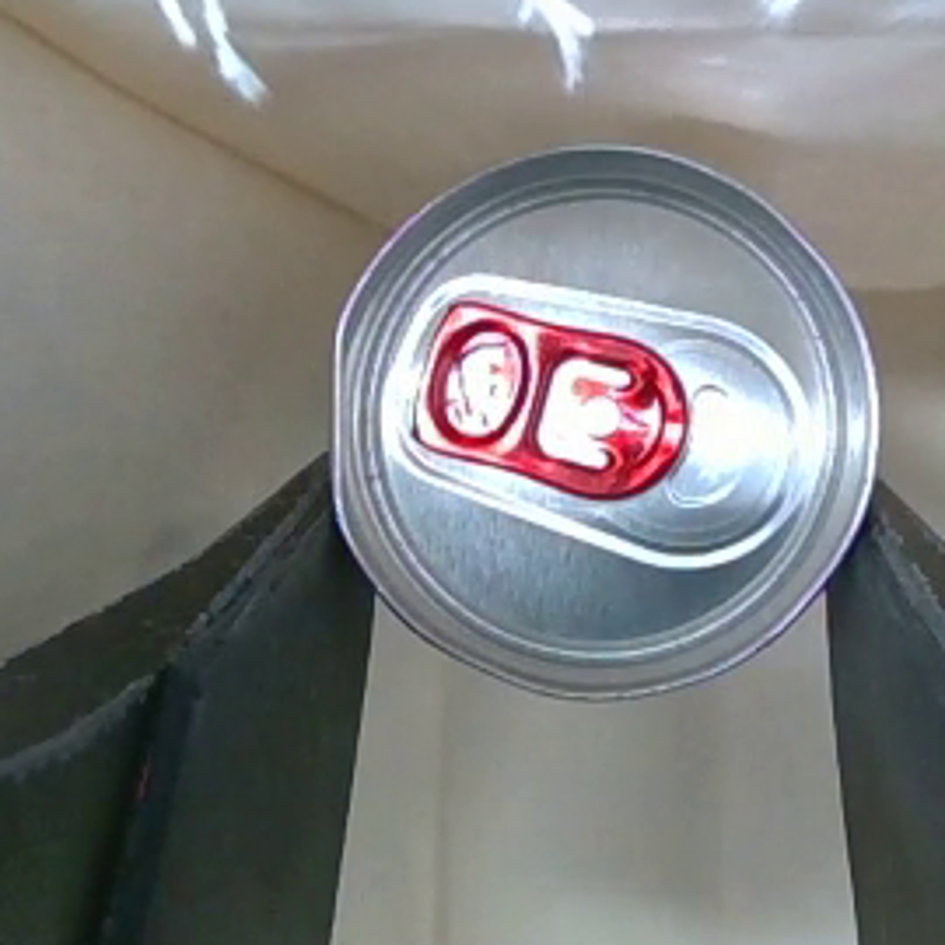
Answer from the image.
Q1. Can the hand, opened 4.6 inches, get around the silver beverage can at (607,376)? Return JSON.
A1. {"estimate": true}

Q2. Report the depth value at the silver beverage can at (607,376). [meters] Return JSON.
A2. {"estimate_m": 0.123}

